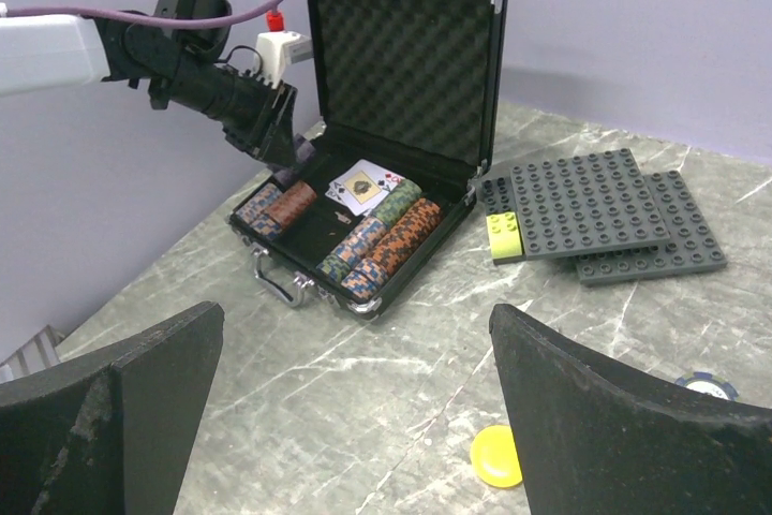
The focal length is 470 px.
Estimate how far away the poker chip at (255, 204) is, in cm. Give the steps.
Real size ≈ 6.8 cm
Edge pixels: (241, 219), (276, 186)
Size in pixels = √((276 − 241)² + (219 − 186)²) = 48 px
Depth = focal length × real size / size in pixels = 470 × 6.8 / 48 = 66.6 cm
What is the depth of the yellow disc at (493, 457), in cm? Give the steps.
Real size ≈ 4.9 cm
Edge pixels: (487, 427), (500, 487)
Size in pixels = √((500 − 487)² + (487 − 427)²) = 61 px
Depth = focal length × real size / size in pixels = 470 × 4.9 / 61 = 37.8 cm
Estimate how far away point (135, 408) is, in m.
0.097
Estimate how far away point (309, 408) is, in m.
0.482
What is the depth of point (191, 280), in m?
0.666
